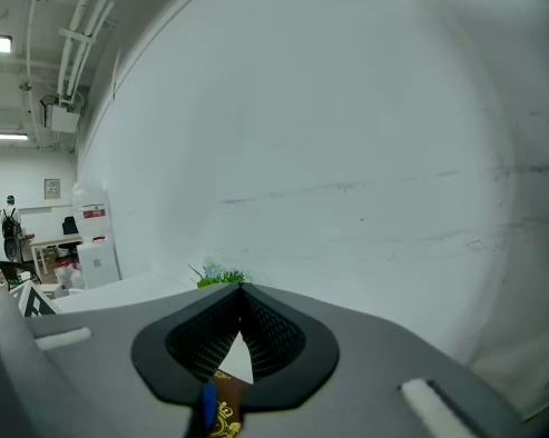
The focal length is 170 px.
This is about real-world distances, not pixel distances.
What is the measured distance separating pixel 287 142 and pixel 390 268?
0.332 metres

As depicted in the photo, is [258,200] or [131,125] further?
[131,125]

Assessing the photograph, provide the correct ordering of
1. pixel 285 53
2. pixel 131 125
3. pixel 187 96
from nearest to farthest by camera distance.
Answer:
pixel 285 53, pixel 187 96, pixel 131 125

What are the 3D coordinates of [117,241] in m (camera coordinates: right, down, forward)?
(-1.160, 0.204, 0.933)

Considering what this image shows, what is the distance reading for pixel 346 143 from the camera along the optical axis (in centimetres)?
30.4

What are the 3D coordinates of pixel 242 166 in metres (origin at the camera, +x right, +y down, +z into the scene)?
(-0.079, -0.134, 0.405)

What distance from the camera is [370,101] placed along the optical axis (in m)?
0.269

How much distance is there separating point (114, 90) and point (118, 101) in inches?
12.07

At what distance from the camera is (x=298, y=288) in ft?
1.285

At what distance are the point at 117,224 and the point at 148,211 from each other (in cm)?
59.2

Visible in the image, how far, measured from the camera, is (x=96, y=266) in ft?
2.706

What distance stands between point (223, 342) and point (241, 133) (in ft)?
1.404

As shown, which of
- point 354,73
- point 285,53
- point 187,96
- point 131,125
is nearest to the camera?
point 354,73

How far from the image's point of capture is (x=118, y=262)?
98.6 cm

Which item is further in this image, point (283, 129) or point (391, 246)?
point (283, 129)

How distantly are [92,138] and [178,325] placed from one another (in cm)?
277.1

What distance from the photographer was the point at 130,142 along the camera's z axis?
0.678 meters

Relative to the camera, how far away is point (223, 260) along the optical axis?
477 millimetres

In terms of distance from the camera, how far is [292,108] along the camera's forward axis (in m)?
0.331

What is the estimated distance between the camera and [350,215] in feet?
1.066

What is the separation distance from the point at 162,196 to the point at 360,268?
27.39 inches

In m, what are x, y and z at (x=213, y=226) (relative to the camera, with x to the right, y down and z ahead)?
(-0.180, 0.023, 0.474)

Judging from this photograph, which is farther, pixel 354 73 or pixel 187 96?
pixel 187 96
